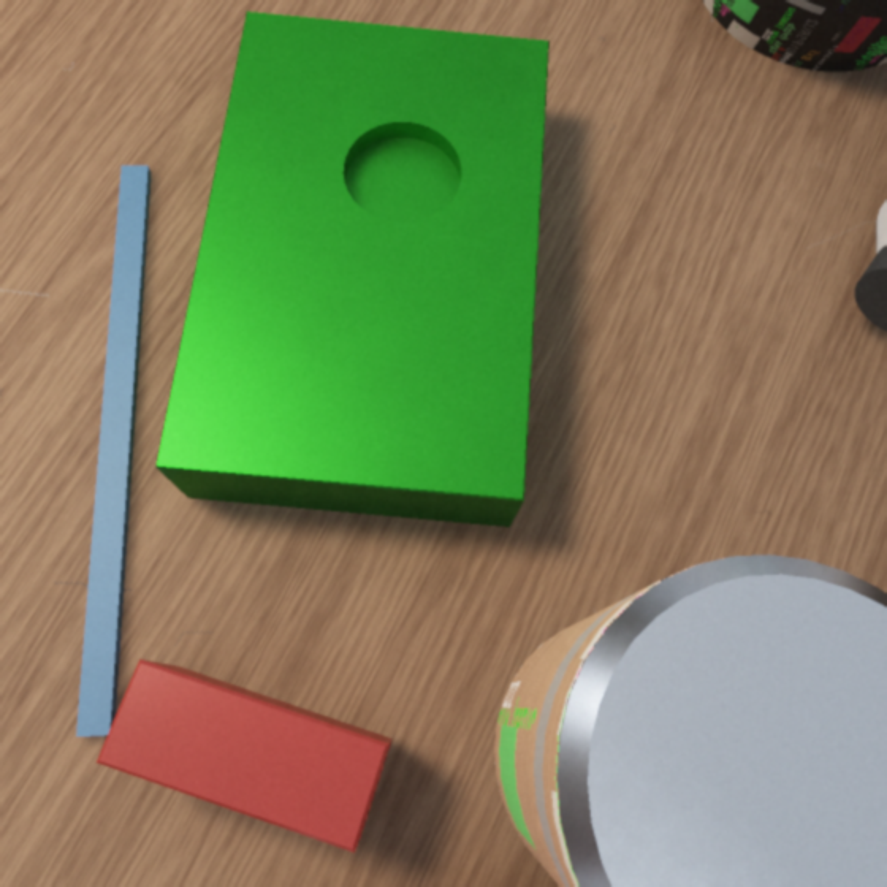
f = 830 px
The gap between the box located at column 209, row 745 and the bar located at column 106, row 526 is 0.01 m.
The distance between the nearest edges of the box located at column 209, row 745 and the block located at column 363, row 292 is 0.05 m.
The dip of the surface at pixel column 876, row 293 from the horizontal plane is 90°.
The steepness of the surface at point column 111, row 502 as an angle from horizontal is 0°.
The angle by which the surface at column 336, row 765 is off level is 0°.
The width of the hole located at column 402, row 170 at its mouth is 0.04 m.
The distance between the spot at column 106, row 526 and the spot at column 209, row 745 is 0.08 m.
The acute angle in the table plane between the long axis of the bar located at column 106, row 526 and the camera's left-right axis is 87°.
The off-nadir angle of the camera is 18°.
